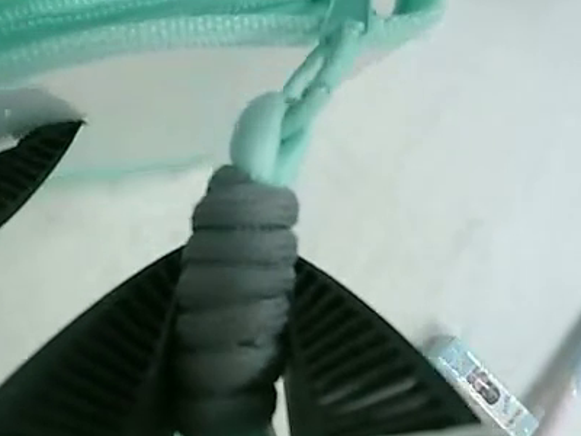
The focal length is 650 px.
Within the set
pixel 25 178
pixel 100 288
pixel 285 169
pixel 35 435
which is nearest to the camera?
pixel 35 435

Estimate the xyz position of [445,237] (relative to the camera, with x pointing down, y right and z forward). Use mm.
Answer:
(10, 81, 345)

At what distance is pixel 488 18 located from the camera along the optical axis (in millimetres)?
365

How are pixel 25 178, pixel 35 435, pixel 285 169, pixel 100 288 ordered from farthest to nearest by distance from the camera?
pixel 100 288 > pixel 25 178 > pixel 285 169 > pixel 35 435

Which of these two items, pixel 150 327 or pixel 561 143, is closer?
pixel 150 327

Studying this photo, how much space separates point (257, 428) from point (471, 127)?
0.280m

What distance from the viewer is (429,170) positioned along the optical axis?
0.348 m

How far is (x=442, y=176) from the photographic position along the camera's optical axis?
0.349 metres

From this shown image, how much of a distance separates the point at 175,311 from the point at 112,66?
9.19 inches

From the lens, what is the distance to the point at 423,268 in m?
0.340

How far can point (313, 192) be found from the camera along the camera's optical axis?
0.332m

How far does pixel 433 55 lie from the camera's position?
35.6 cm

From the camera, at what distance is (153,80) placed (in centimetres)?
32.3

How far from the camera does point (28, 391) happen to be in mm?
96

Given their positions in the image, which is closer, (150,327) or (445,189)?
(150,327)

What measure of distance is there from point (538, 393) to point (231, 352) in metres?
0.280

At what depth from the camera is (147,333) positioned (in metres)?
0.110

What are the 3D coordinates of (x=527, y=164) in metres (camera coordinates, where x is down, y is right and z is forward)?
(-0.029, 0.130, 0.360)

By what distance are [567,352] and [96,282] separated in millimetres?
242

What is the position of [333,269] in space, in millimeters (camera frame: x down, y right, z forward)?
(26, 21, 330)

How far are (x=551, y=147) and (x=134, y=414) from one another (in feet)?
1.066

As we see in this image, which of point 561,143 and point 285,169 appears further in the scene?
point 561,143

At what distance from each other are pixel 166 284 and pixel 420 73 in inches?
10.38
